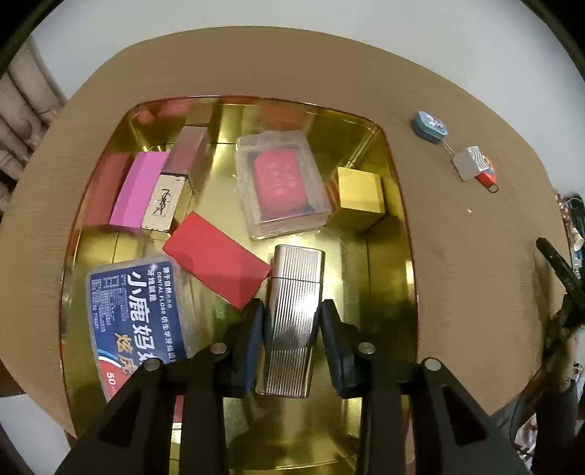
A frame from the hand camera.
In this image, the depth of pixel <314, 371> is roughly 132 mm.
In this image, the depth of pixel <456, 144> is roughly 216 mm.
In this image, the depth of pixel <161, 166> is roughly 128 mm.
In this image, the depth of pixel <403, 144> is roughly 196 mm.
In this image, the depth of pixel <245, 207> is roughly 139 mm.
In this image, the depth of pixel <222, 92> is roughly 188 mm.
